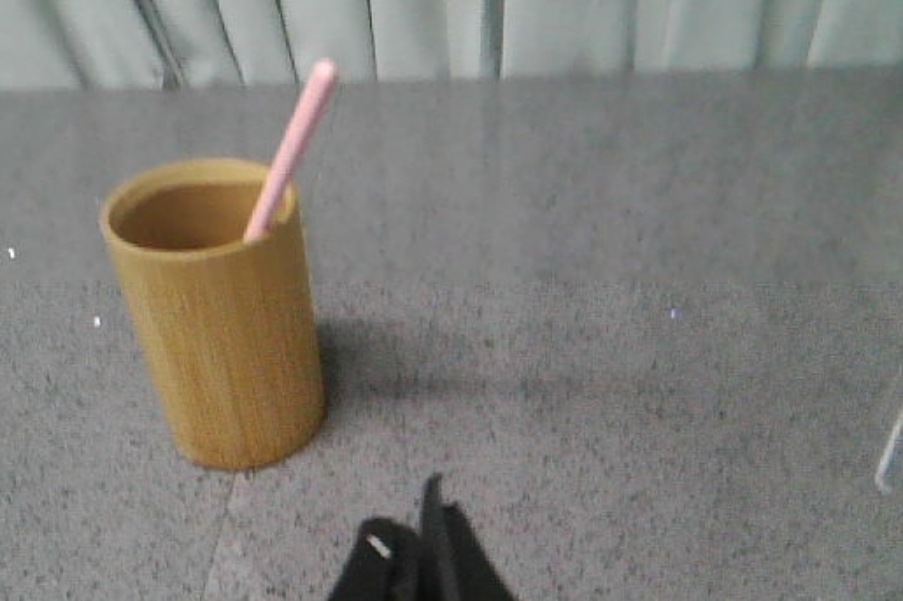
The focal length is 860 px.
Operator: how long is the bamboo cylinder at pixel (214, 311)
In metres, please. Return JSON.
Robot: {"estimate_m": 0.145}
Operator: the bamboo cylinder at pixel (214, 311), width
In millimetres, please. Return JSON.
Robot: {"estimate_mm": 78}
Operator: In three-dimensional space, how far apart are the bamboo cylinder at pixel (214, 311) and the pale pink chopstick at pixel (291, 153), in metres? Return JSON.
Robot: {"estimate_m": 0.079}
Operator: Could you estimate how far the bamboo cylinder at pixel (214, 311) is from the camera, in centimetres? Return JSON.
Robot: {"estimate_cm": 35.2}
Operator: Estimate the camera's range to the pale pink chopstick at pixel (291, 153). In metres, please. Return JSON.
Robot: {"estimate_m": 0.309}
